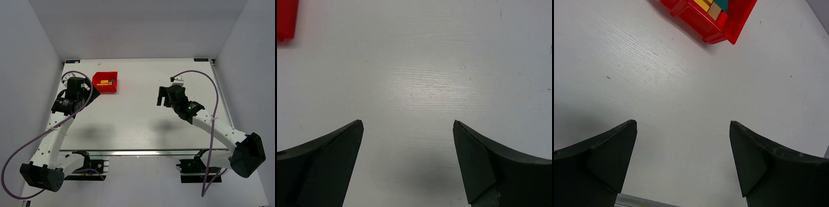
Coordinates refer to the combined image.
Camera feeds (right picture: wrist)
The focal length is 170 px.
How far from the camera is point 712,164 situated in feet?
1.482

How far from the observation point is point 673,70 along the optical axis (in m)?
0.370

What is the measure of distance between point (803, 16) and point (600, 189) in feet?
2.218

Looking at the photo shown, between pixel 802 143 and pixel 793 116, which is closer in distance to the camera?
pixel 793 116

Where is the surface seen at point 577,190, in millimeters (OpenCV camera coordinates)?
(-48, 37, 73)

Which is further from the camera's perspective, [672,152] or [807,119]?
[807,119]

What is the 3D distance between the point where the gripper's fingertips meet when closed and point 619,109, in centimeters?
22.8

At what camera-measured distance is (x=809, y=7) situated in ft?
1.725

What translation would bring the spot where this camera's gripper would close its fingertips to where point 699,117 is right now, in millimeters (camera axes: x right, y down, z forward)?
(34, 15, 266)

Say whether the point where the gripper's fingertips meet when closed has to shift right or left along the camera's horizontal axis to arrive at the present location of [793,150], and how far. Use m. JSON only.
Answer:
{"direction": "right", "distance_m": 0.058}

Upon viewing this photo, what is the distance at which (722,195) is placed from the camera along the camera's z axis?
48.4 cm

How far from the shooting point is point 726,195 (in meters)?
0.490

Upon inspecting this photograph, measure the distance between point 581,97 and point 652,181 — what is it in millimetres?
236

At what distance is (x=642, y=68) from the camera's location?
342mm

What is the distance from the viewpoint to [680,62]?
0.375m

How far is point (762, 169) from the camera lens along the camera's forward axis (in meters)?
0.081

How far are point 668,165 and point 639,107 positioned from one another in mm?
153

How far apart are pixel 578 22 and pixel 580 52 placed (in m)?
0.051

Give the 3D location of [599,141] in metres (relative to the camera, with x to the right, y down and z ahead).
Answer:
(-0.050, 0.020, 0.093)

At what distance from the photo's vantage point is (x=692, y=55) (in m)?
0.384

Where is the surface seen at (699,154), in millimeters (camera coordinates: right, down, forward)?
(28, 127, 430)

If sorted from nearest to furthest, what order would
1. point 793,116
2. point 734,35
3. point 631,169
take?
point 734,35, point 631,169, point 793,116

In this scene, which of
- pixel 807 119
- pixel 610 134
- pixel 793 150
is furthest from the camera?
pixel 807 119

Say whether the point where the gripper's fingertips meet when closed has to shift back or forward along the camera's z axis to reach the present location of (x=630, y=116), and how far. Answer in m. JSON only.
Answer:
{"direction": "forward", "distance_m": 0.197}

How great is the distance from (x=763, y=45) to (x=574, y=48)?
1.480ft

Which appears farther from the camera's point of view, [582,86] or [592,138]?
[582,86]

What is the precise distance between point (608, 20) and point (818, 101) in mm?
715
